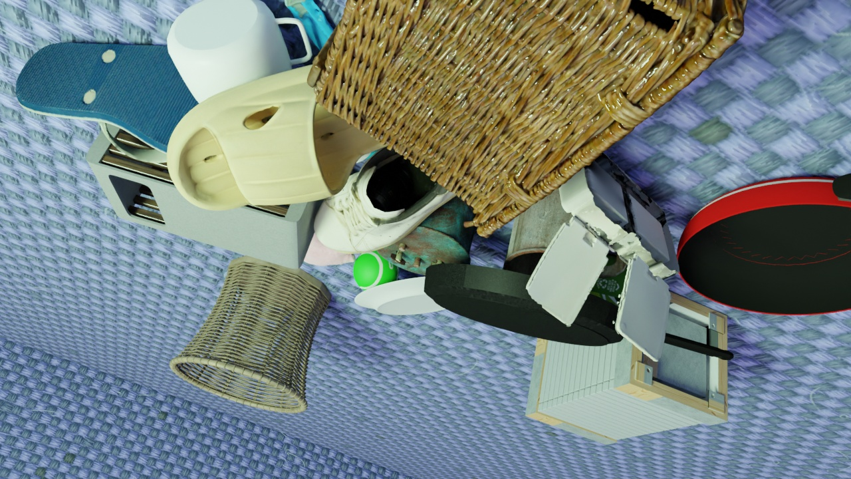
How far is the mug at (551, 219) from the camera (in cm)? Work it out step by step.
Edges: (503, 265), (626, 266)
Real size ≈ 12.8 cm
Apparent size = √((626 - 503)² + (266 - 265)²) = 123 px
Focal length ≈ 610 px
Depth = focal length · real size / apparent size = 610 · 12.8 / 123 = 63.5 cm
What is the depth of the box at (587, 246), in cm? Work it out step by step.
Edges: (617, 167), (565, 325)
Real size ≈ 15.3 cm
Apparent size = √((617 - 565)² + (325 - 167)²) = 166 px
Depth = focal length · real size / apparent size = 610 · 15.3 / 166 = 56.2 cm
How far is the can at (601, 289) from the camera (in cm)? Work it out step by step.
Edges: (506, 259), (619, 295)
Real size ≈ 14.3 cm
Apparent size = √((619 - 506)² + (295 - 259)²) = 119 px
Depth = focal length · real size / apparent size = 610 · 14.3 / 119 = 73.3 cm
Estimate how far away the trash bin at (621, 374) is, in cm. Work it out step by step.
Edges: (528, 398), (727, 361)
Real size ≈ 28.5 cm
Apparent size = √((727 - 528)² + (398 - 361)²) = 202 px
Depth = focal length · real size / apparent size = 610 · 28.5 / 202 = 86.1 cm
